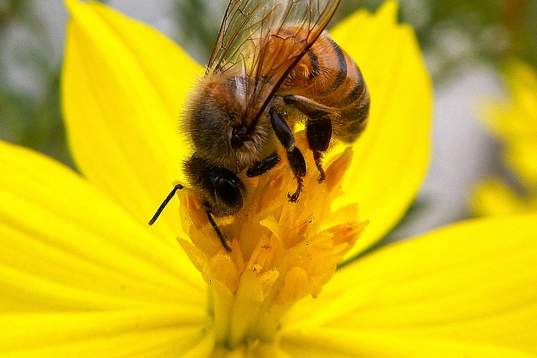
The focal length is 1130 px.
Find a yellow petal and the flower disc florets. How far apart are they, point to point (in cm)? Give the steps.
Yellow petal: pixel (12, 230), depth ≈ 5.6 cm
Flower disc florets: pixel (271, 248), depth ≈ 5.2 cm
Offset in the image plane ≈ 1.2 cm
Depth offset = 5.6 - 5.2 = 0.4 cm
Straight-line distance = √(offset in the image plane² + depth offset²) = √(1.2² + 0.4²) = 1.3 cm
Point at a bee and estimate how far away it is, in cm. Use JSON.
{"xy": [270, 82], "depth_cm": 5.0}
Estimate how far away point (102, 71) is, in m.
0.060
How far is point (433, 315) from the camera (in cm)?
5.5
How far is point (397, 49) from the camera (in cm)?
6.4
